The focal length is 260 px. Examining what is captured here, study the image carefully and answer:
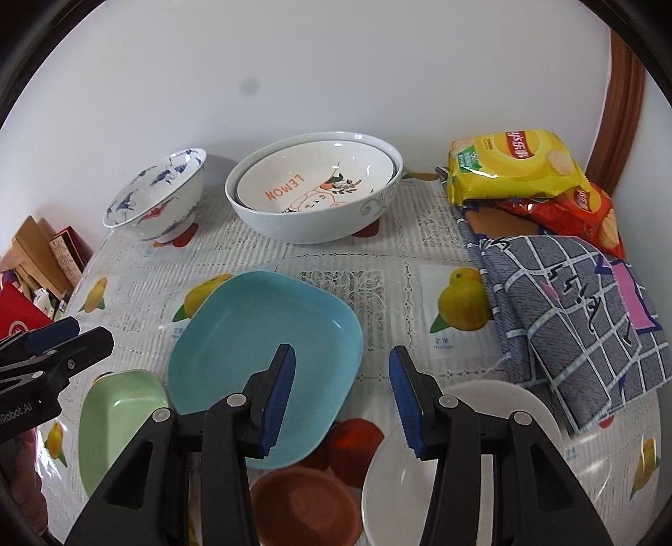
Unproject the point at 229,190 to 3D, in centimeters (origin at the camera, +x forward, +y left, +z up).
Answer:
(24.4, 11.9, 10.2)

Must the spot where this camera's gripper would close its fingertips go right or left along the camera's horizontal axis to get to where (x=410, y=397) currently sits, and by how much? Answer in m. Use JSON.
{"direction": "right", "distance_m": 0.022}

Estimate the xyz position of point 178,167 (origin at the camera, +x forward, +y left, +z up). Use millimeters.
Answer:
(326, 263, 193)

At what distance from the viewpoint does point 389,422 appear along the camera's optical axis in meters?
0.165

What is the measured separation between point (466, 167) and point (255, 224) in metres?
0.238

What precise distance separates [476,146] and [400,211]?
13.2cm

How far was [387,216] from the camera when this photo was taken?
0.294 meters

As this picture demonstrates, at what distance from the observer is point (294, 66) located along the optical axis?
245 millimetres

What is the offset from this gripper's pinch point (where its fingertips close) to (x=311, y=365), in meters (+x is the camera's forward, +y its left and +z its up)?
(0.059, 0.024, -0.023)

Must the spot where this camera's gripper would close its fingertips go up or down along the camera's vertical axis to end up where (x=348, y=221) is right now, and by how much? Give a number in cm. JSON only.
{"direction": "up", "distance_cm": 9.3}

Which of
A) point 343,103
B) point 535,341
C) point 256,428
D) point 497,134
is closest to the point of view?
point 256,428

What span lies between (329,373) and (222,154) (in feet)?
1.203

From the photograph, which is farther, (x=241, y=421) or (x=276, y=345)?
(x=276, y=345)

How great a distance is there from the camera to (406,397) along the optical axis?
3.20 inches

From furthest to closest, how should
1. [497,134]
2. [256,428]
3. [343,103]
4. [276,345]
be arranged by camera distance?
1. [343,103]
2. [497,134]
3. [276,345]
4. [256,428]

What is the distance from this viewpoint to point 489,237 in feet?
0.811

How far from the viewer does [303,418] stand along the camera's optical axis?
163 millimetres

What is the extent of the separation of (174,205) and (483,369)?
1.180 ft

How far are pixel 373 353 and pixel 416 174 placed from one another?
11.27 inches

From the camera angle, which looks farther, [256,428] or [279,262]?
[279,262]

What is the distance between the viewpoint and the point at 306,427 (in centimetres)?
15.6

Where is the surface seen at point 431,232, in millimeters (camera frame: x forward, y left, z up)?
(273, -100, 60)

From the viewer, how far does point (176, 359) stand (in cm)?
17.4

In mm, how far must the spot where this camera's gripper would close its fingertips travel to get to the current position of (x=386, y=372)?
73

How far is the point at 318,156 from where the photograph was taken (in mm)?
320

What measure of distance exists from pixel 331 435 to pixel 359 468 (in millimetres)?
32

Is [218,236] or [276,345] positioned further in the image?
[218,236]
